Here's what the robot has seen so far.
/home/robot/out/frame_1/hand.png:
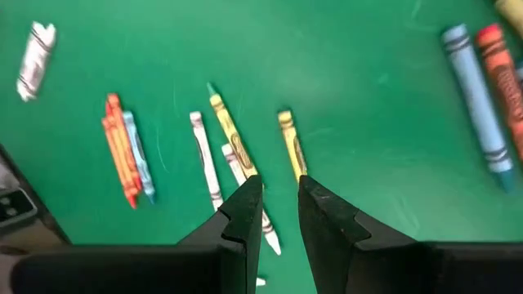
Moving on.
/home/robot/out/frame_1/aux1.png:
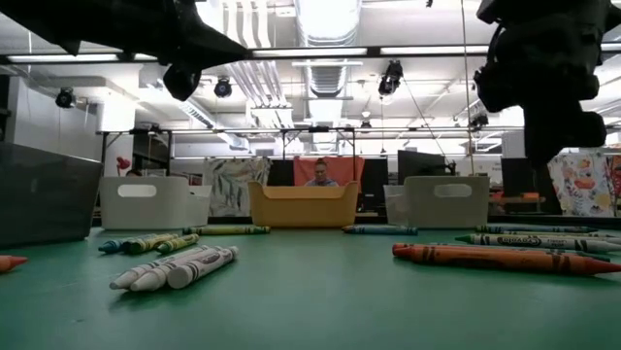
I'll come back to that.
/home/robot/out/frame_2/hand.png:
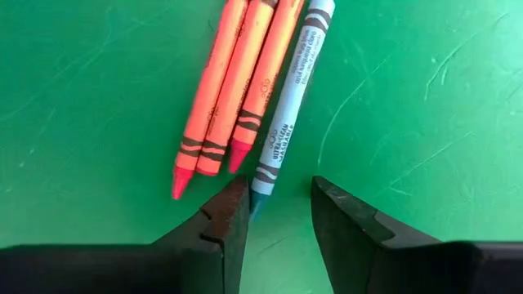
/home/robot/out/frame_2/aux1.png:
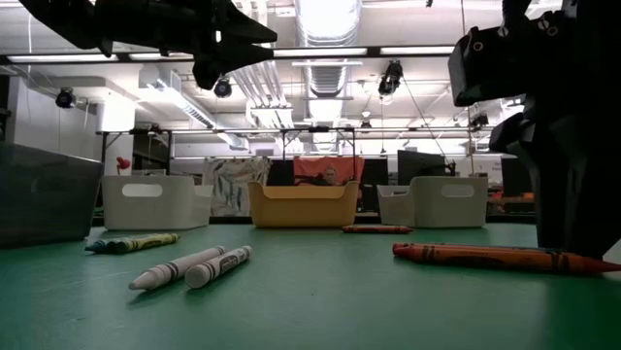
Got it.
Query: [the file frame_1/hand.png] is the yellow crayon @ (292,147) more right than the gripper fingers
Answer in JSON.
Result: {"estimate": true}
